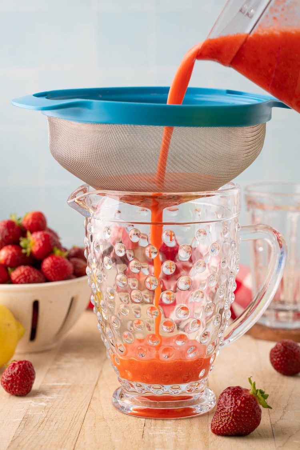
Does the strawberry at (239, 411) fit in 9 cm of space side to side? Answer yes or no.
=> Yes.
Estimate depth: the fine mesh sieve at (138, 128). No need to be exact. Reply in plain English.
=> Along the camera's viewing axis, the fine mesh sieve at (138, 128) is 76 cm out.
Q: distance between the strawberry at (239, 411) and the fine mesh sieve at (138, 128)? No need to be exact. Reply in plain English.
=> Straight-line distance, the strawberry at (239, 411) to the fine mesh sieve at (138, 128): 25 cm.
